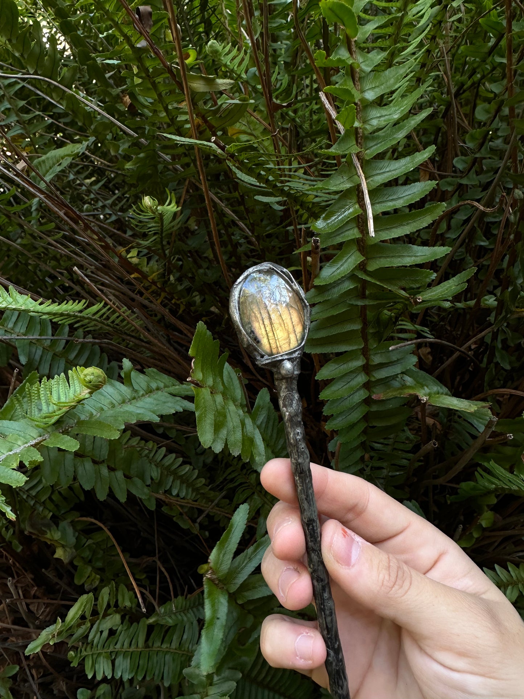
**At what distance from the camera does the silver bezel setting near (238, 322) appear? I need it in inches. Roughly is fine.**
around 8 inches

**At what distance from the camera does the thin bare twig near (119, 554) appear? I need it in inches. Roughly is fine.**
around 13 inches

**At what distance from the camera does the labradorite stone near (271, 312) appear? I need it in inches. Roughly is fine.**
around 9 inches

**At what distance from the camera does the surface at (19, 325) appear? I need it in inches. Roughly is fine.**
around 12 inches

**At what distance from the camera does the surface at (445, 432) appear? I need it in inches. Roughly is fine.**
around 13 inches

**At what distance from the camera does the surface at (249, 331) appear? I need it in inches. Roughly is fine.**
around 8 inches

